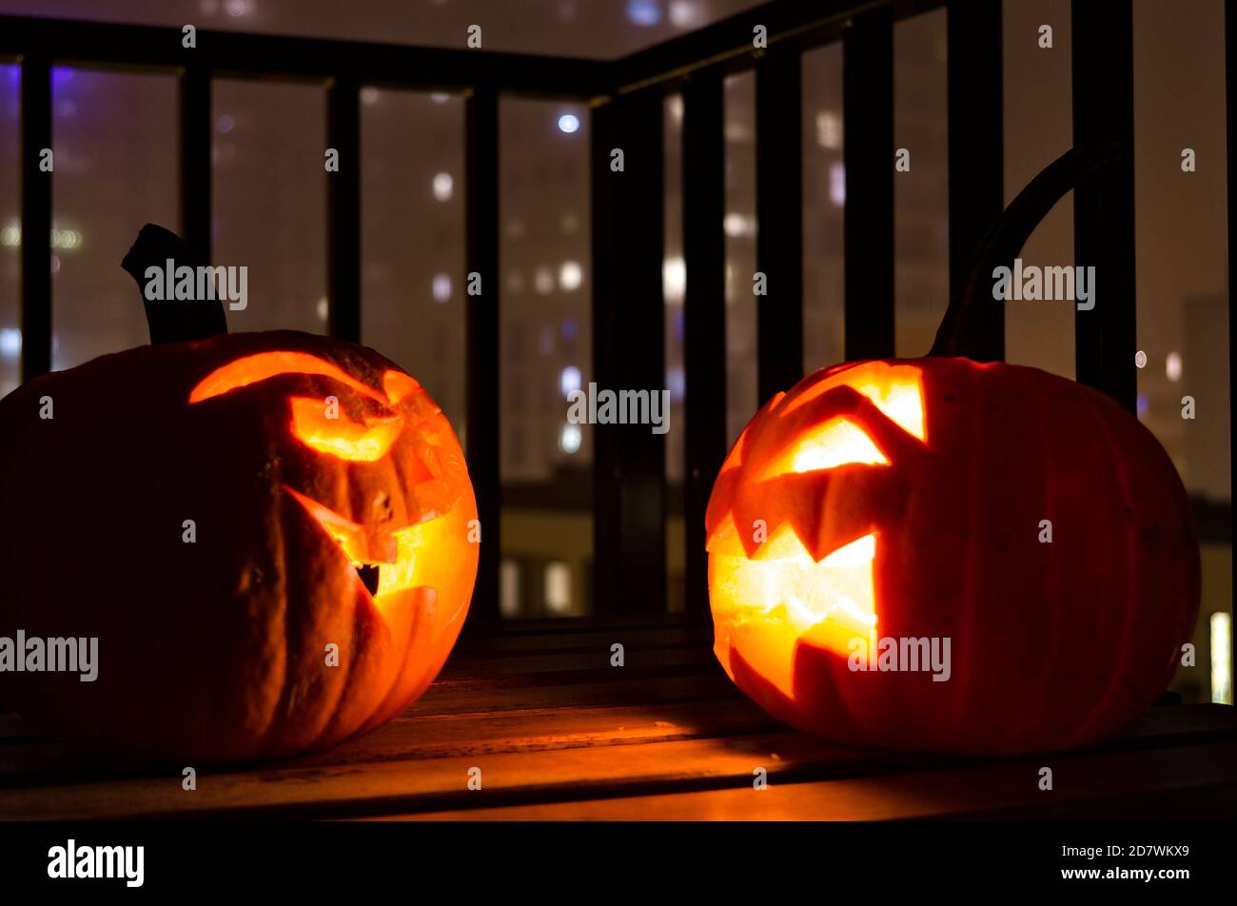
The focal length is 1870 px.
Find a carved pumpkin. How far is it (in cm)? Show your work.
Position in the image: (949, 552)
Edges: (712, 547), (1196, 552)
Size in pixels = sqrt((1196 - 712)**2 + (552 - 547)**2) = 484 px
Physical size ~ 25.2 cm
Depth = focal length * physical size / size in pixels = 1870 * 25.2 / 484 = 97.4 cm
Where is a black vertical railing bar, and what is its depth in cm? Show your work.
Position in the image: (701, 316)
Edges: (697, 620), (705, 70)
Size in pixels = sqrt((705 - 697)**2 + (620 - 70)**2) = 550 px
Physical size ~ 44.6 cm
Depth = focal length * physical size / size in pixels = 1870 * 44.6 / 550 = 151.6 cm
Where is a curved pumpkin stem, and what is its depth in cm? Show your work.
Position in the image: (1010, 246)
Edges: (932, 353), (1106, 145)
Size in pixels = sqrt((1106 - 932)**2 + (353 - 145)**2) = 271 px
Physical size ~ 15.4 cm
Depth = focal length * physical size / size in pixels = 1870 * 15.4 / 271 = 106.3 cm
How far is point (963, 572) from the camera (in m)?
0.951
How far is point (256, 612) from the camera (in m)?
0.927
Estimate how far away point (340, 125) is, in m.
1.480
